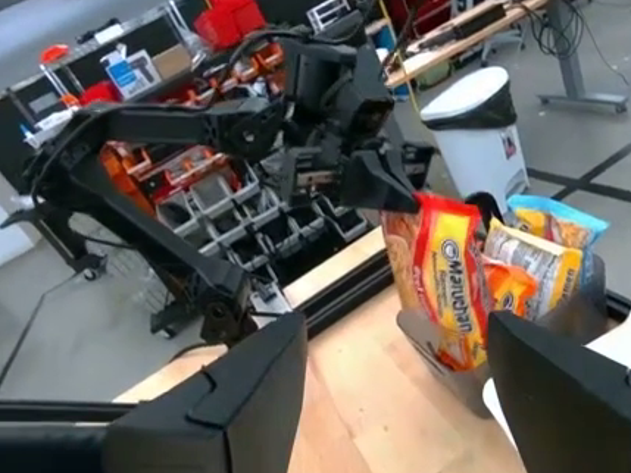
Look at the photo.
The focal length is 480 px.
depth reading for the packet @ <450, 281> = 1.4 ft
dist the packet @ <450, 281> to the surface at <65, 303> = 14.0 ft
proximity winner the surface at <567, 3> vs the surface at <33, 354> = the surface at <567, 3>
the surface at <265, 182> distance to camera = 7.5 ft
